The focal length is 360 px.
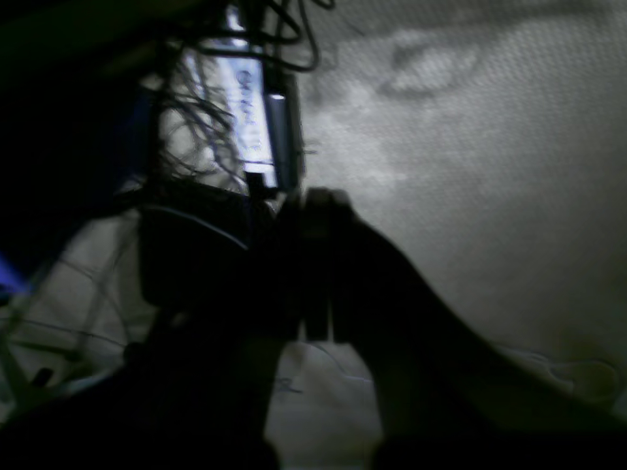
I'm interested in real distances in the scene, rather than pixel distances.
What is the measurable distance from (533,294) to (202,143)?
857 millimetres

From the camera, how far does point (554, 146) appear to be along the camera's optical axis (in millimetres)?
661

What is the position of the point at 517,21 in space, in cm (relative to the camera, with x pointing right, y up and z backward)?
(31.9, 33.4, -54.7)

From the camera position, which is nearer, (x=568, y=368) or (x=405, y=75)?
(x=405, y=75)

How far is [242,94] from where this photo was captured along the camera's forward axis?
589mm

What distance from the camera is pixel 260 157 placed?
65.5 cm

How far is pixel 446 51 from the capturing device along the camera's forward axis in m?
0.579

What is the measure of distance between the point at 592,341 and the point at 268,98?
1.086 m

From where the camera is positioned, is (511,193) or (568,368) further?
(568,368)

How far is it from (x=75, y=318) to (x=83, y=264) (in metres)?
0.233

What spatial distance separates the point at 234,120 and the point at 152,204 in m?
0.287

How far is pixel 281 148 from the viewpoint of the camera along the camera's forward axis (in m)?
0.643

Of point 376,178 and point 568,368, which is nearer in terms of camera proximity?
point 376,178

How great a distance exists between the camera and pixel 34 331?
1091mm

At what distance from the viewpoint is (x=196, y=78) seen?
1.966 ft

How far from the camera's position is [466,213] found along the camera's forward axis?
760 mm

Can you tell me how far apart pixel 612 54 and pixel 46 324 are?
148.0 centimetres

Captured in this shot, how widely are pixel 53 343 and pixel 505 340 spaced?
1355 millimetres

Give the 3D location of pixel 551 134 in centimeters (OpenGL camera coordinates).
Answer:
(44.1, 18.6, -64.8)

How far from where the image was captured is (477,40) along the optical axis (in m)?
0.567

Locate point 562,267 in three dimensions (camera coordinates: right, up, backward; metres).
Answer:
(0.593, -0.077, -0.833)
